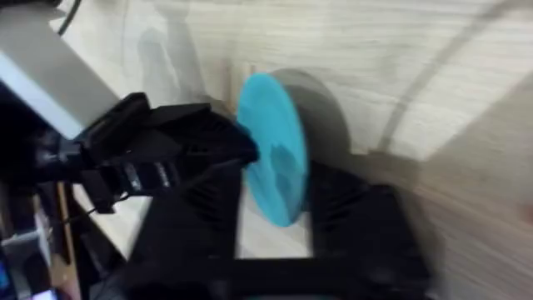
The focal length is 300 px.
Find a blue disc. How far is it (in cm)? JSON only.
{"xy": [267, 113], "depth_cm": 22.5}
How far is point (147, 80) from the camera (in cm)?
38.0
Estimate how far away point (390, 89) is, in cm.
18.1
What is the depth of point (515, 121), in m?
0.144
